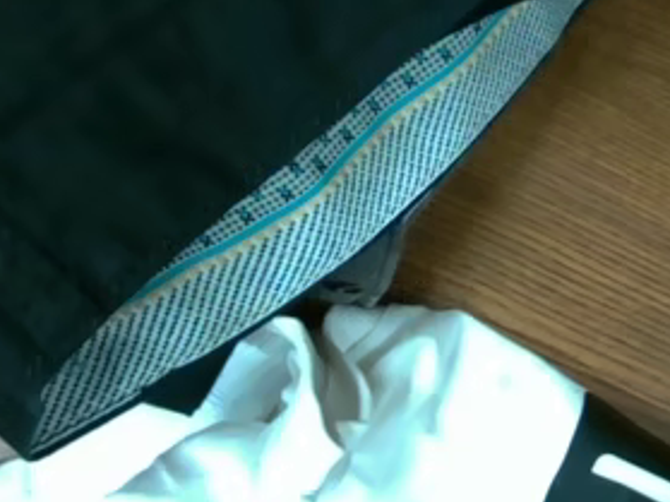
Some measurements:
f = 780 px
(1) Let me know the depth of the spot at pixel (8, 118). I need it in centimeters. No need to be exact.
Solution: 15 cm
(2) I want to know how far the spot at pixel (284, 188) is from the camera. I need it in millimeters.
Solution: 173 mm
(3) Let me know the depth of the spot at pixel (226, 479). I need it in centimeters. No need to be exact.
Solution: 24 cm
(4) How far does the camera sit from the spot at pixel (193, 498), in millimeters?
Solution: 243 mm
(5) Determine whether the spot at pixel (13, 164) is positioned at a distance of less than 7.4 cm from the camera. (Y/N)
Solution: N
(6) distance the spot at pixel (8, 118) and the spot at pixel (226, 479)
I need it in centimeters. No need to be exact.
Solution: 13 cm
